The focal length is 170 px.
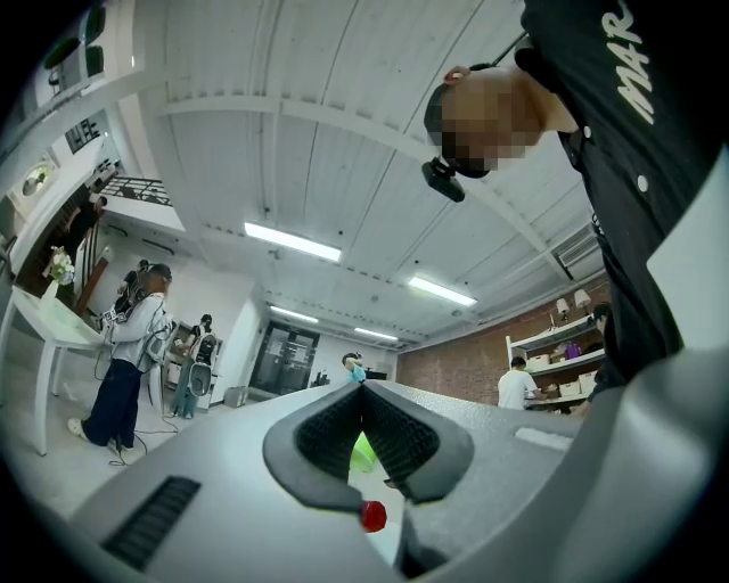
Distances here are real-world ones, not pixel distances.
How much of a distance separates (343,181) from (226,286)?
3.441 m

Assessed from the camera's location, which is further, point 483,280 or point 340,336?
point 340,336

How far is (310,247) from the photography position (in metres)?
1.997

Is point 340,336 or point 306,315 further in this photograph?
point 340,336

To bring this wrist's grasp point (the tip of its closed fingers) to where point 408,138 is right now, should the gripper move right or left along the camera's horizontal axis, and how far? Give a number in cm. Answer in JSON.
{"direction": "right", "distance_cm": 36.9}

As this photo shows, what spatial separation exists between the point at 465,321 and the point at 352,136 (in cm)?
439.1

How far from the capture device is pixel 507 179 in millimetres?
1260

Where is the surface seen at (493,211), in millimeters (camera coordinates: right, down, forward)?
(1484, -944, 1597)

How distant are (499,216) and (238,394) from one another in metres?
5.692

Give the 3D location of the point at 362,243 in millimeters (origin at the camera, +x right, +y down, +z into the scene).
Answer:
(-26, -722, 2419)

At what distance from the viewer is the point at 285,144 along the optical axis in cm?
131.9

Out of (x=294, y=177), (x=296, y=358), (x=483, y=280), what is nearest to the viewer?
(x=294, y=177)

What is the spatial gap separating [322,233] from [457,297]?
7.294 ft

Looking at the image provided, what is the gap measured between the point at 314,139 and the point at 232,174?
1228 millimetres

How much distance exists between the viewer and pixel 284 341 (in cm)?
553.7

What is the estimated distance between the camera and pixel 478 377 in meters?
3.257

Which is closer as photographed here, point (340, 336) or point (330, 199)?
point (330, 199)

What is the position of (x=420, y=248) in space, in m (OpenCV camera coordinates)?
(0.796, -0.629, 2.331)

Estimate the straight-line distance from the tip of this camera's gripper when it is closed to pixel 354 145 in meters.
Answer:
1.878

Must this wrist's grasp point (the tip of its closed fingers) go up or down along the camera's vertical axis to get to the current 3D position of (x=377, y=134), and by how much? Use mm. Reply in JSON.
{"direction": "up", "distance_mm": 1338}

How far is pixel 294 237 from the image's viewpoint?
1877mm

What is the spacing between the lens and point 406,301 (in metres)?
3.647

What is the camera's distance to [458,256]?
2313 millimetres

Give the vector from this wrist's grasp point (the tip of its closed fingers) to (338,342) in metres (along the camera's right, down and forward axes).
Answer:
(-0.901, 1.656, 5.716)

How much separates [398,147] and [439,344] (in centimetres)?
485.4

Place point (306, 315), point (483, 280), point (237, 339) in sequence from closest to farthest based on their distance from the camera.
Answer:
point (483, 280)
point (237, 339)
point (306, 315)

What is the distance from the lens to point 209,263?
3108mm
